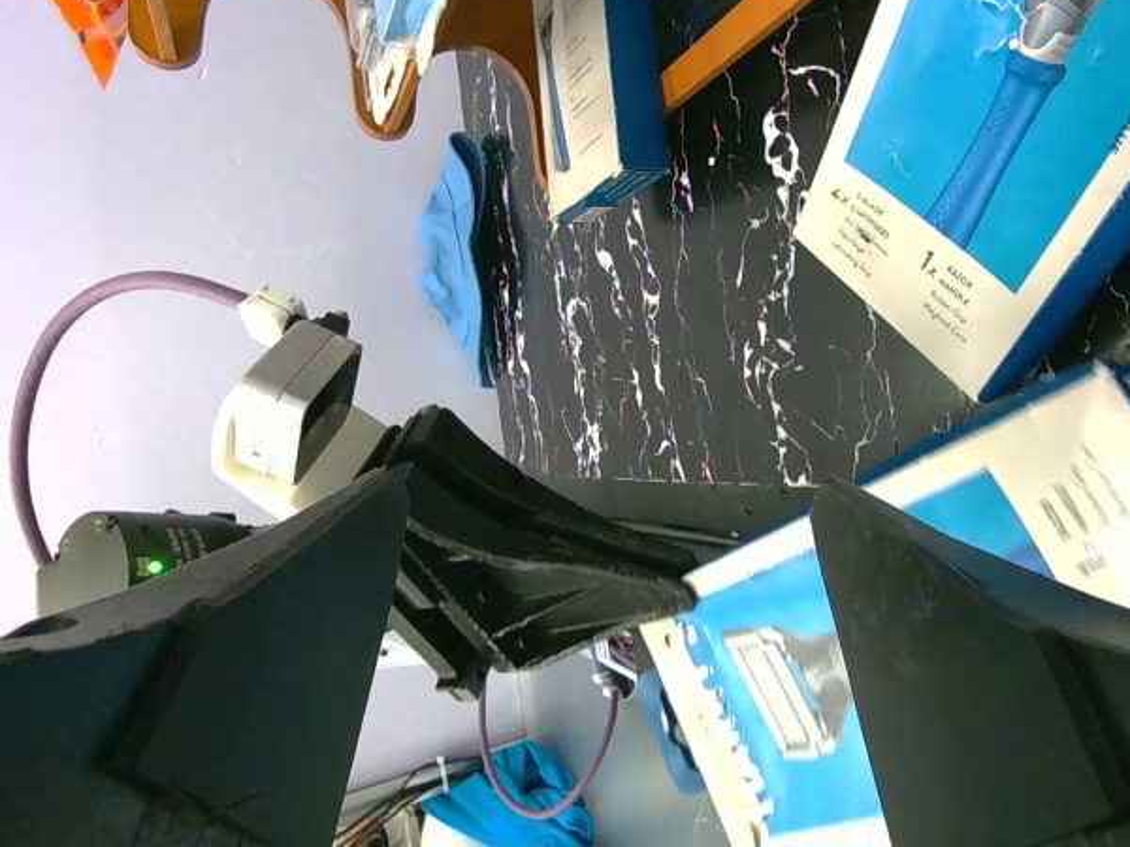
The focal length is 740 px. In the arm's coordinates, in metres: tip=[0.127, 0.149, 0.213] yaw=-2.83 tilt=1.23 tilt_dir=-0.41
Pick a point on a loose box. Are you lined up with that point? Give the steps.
Loose box: pixel (1017, 132)
Going straight down, the gripper lands at: (1040, 426)
Error right in the image ≈ -0.036 m
Error up in the image ≈ 0.085 m
Image right, in the arm's axes = (cos(yaw), sin(yaw)) = (cos(-2.83), sin(-2.83)) = (-0.952, -0.307)
Image up, in the arm's axes = (-sin(yaw), cos(yaw)) = (0.307, -0.952)
Move = error right × image right + error up × image up = -0.036 × (-0.952, -0.307) + 0.085 × (0.307, -0.952) = (0.060, -0.070) m
Goal = tip + move = (0.127, 0.149) + (0.060, -0.070) = (0.187, 0.079) m
Distance to move = √(0.060² + (-0.070)²) = 0.092 m
Lined up (within 0.02 m)? 0.092 ≥ 0.02, so no
